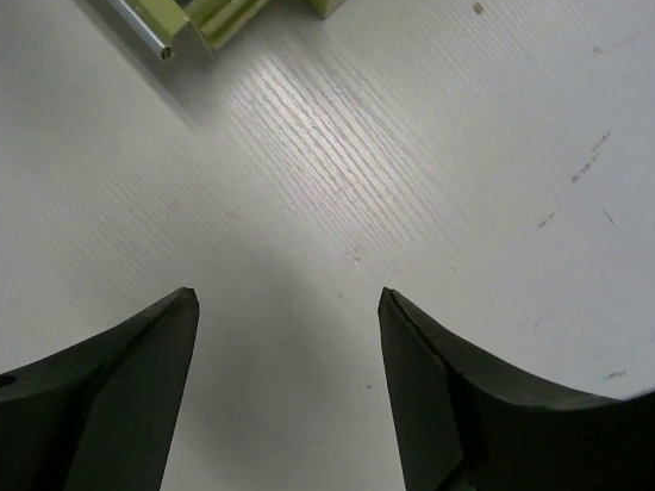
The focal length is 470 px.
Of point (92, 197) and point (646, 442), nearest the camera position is point (646, 442).
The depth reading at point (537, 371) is 28.7 centimeters.
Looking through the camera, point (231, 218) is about 26.4 centimeters away.
